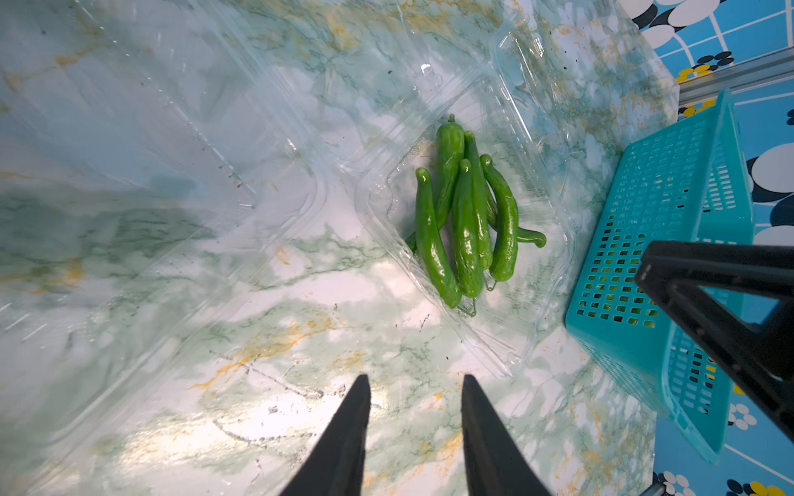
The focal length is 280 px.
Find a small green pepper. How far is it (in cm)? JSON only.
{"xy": [505, 252], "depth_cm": 22.6}
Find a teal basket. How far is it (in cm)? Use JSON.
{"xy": [679, 193], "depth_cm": 29.1}
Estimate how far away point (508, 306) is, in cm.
27.6
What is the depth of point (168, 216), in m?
0.139
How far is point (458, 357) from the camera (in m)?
0.244
